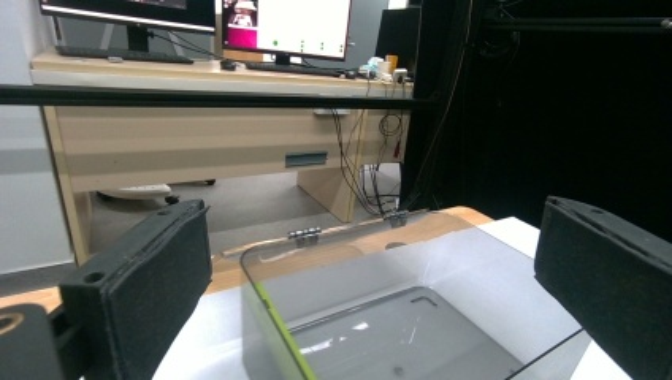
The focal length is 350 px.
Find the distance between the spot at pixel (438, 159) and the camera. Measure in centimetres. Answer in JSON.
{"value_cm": 150.3}
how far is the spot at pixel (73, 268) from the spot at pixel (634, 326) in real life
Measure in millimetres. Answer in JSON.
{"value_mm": 1554}
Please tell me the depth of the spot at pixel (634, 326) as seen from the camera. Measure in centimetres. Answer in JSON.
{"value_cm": 6.7}
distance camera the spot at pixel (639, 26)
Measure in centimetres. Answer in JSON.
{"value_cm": 90.9}
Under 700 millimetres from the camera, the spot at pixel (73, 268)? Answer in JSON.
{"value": false}
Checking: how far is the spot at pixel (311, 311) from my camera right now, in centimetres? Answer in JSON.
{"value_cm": 33.8}
